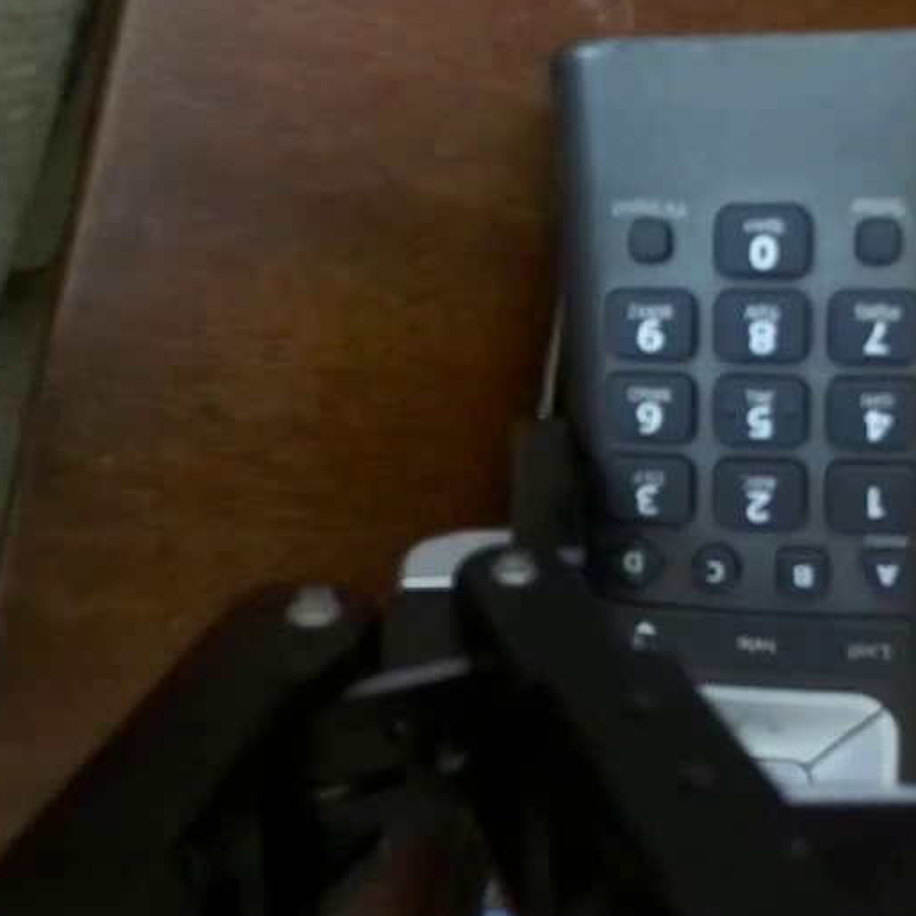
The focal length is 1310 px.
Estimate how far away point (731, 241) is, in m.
0.146
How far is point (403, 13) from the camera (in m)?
0.233
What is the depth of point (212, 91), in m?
0.221
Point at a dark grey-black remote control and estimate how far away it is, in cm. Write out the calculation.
Position in the image: (770, 164)
Edges: (773, 36), (773, 687)
Apparent size = 687 - 36 = 651 px
True size ≈ 7.4 cm
Depth = focal length × true size / apparent size = 1310 × 7.4 / 651 = 14.9 cm
